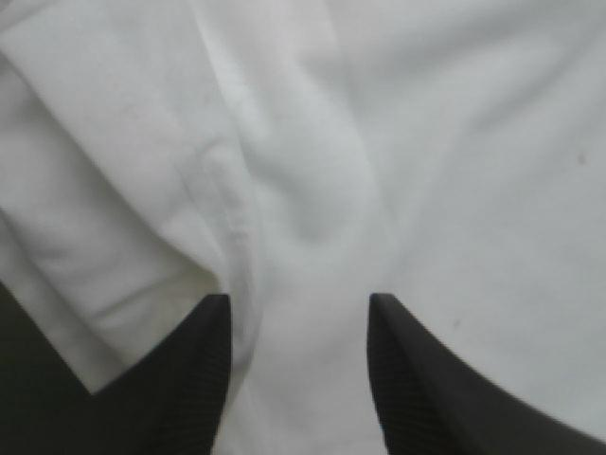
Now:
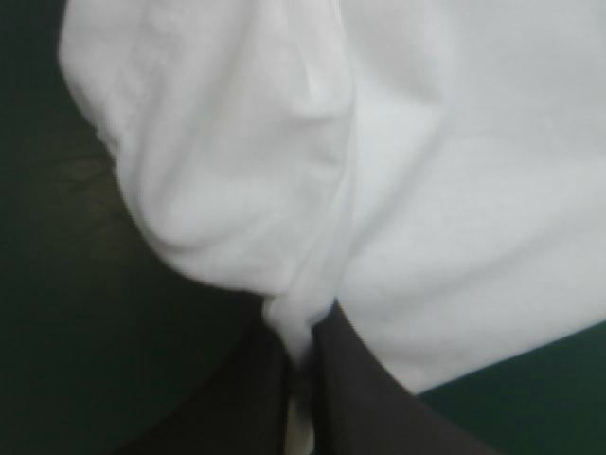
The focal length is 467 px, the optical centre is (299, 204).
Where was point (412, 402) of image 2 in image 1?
on the gripper
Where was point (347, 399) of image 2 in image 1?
on the gripper
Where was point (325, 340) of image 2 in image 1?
on the gripper
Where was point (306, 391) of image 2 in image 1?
on the gripper
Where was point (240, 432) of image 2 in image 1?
on the gripper
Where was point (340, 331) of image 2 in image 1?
on the gripper
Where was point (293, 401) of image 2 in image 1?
on the gripper
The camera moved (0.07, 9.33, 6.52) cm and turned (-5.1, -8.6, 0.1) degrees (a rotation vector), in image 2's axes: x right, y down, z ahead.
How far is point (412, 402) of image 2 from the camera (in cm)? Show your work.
In image 1: it moves with the camera, so can't triangulate
Depth ≈ 7.2 cm
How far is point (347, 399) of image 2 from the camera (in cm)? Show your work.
In image 1: it moves with the camera, so can't triangulate
Depth ≈ 7.2 cm
